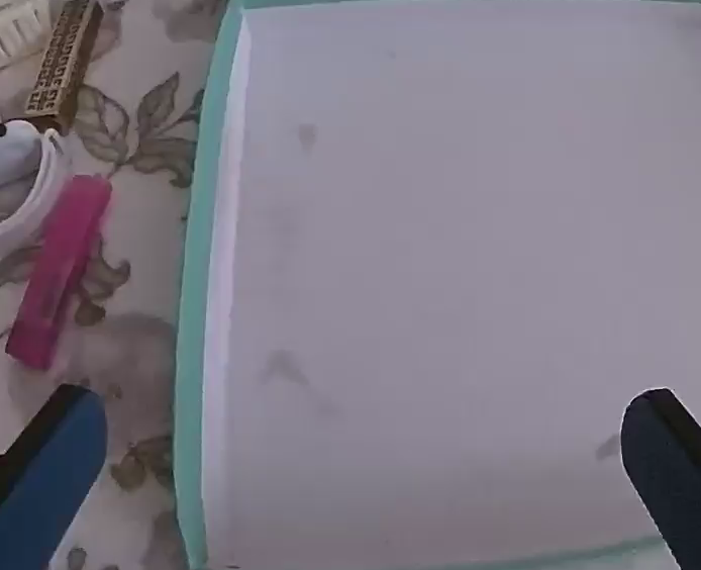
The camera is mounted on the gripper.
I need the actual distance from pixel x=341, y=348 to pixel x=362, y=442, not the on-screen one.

33 millimetres.

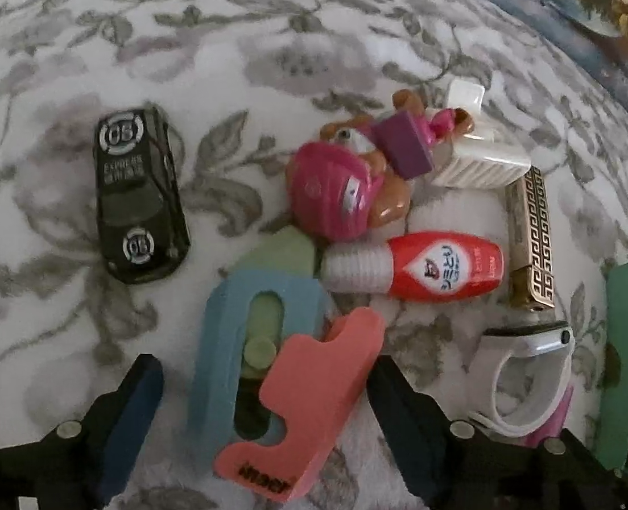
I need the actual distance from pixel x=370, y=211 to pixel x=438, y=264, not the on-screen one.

34 millimetres.

